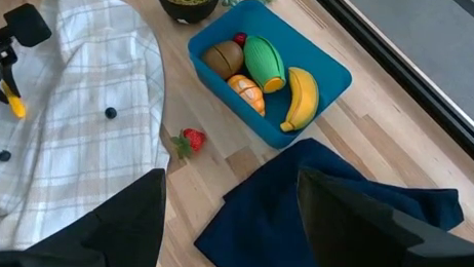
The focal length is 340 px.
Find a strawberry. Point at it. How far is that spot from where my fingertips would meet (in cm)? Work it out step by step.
Where the fingertips would meet: pixel (237, 182), depth ≈ 10.9 cm
Strawberry: pixel (190, 141), depth ≈ 41.9 cm
Ahead = object depth - fingertip depth = 41.9 - 10.9 = 31.0 cm
Right of the fingertips ≈ -2.8 cm
Down from the fingertips ≈ 0.2 cm
Total distance = √(ahead² + right² + down²) = √(31.0² + (-2.8)² + 0.2²) = 31.1 cm
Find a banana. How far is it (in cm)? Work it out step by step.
Pixel: (304, 105)
Edges: (291, 99), (317, 103)
Size in the image = √((317 - 291)² + (103 - 99)²) = 26 px
Real size ≈ 3.4 cm
Distance = focal length × real size / size in the image = 340 × 3.4 / 26 = 44.5 cm
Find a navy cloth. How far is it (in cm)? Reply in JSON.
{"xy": [251, 241], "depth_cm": 39.1}
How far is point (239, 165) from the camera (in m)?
0.435
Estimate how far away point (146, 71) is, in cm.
47.0
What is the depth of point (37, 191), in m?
0.405
